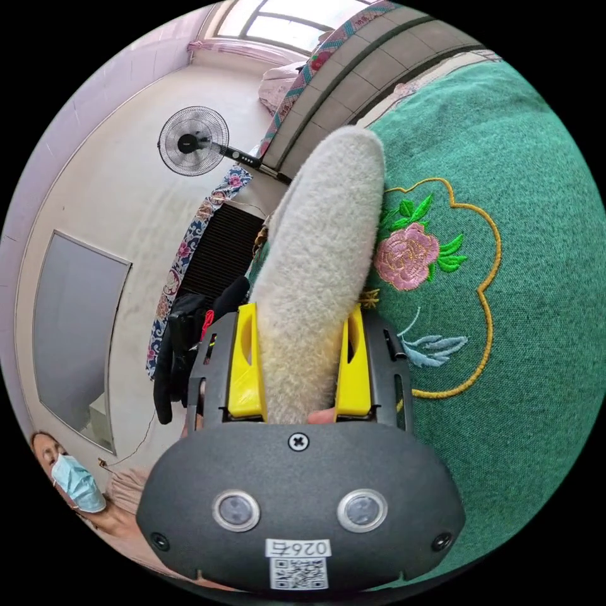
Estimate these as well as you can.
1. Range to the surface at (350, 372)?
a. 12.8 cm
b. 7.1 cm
b.
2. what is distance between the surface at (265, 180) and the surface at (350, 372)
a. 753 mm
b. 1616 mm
b.
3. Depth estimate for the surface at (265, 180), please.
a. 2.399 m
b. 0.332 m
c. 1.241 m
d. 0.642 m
c.
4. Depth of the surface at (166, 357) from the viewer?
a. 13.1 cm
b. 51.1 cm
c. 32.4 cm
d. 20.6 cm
b.
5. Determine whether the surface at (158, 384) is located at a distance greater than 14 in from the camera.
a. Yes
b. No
a.
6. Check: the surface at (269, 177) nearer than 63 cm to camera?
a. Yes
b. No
b.
